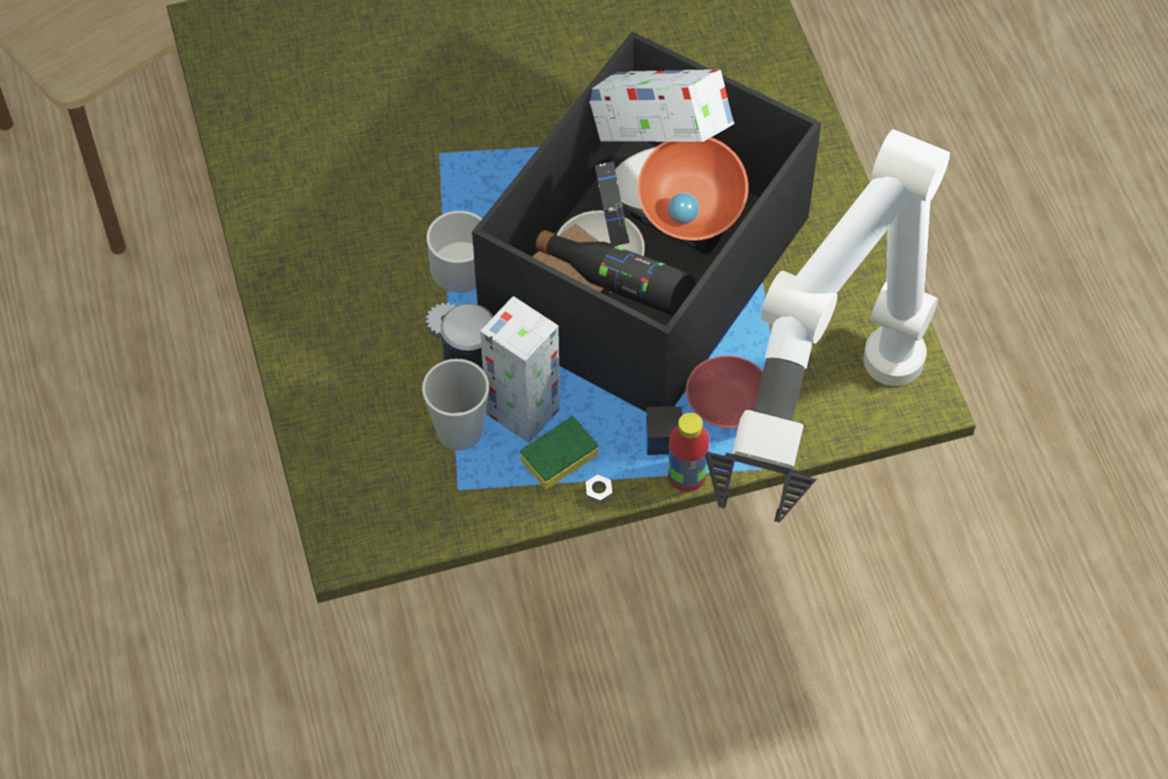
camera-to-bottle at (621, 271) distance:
308 cm.
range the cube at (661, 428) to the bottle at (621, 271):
21 cm.
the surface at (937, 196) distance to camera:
436 cm.
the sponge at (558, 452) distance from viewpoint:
308 cm.
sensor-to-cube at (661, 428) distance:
308 cm.
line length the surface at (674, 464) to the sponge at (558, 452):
16 cm.
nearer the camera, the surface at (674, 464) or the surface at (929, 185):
The surface at (929, 185).
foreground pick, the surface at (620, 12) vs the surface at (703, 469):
The surface at (703, 469).
